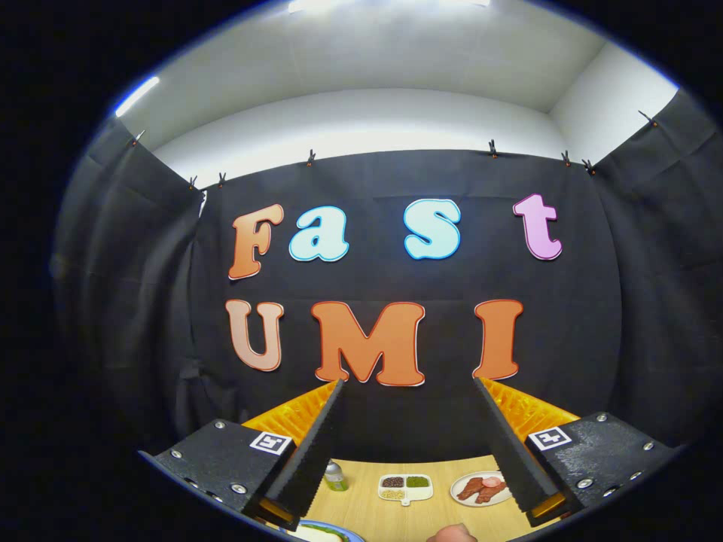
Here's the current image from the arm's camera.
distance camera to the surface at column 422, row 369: 66 centimeters.
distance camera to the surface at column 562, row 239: 65 centimeters.
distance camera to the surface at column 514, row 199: 73 centimeters.
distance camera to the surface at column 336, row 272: 83 centimeters.
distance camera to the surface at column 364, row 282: 79 centimeters.
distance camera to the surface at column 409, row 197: 85 centimeters.
